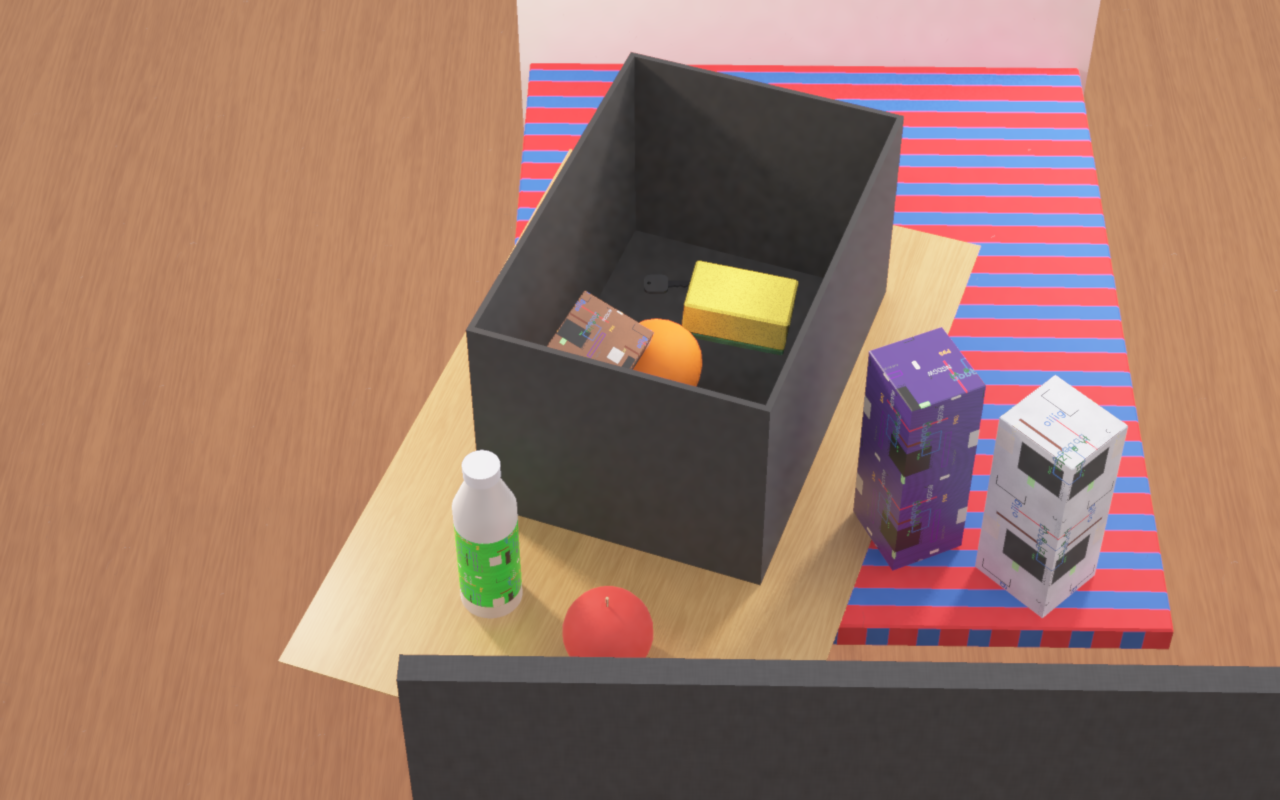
The distance from the camera to the box at (917,447) comes out to 1.9 metres.
As far as I can tell, the spot at pixel (661,459) is 1.9 metres from the camera.
The camera is separated from the spot at pixel (786,116) by 2.1 metres.
The estimated depth of the spot at pixel (1218,658) from the camera is 2.8 metres.
